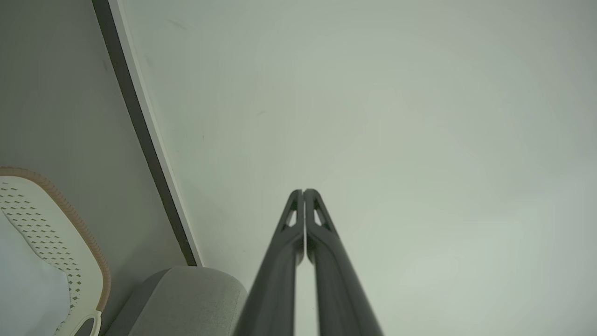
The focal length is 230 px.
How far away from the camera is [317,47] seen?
0.535 metres

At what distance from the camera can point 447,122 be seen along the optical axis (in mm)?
614

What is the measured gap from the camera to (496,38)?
505 millimetres

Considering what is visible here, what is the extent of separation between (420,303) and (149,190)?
1.236 metres

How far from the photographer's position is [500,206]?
2.439 feet

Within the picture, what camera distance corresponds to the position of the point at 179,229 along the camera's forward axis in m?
0.860

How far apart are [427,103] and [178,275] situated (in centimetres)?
83.1

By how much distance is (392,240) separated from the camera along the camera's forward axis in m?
0.852

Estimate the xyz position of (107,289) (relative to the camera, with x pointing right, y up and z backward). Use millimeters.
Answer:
(-347, -200, -395)

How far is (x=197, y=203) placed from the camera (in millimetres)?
797

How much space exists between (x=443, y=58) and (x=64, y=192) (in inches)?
35.59

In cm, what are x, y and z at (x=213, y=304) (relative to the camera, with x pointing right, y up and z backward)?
(-21.8, -32.4, -57.5)

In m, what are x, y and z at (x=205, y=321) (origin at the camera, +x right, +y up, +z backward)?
(-0.226, -0.345, -0.537)

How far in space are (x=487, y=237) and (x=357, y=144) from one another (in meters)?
0.629

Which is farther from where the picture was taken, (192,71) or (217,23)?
(192,71)

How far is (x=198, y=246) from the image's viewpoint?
35.92 inches

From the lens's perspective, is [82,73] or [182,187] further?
[182,187]

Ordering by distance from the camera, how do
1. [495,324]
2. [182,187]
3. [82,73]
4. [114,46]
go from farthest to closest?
[495,324]
[182,187]
[114,46]
[82,73]

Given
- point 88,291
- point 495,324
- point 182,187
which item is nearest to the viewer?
point 88,291

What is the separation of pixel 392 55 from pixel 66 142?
0.752 meters

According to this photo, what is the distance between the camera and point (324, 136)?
2.136ft

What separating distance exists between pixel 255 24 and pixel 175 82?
25.8 cm

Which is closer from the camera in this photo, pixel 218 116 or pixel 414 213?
pixel 218 116
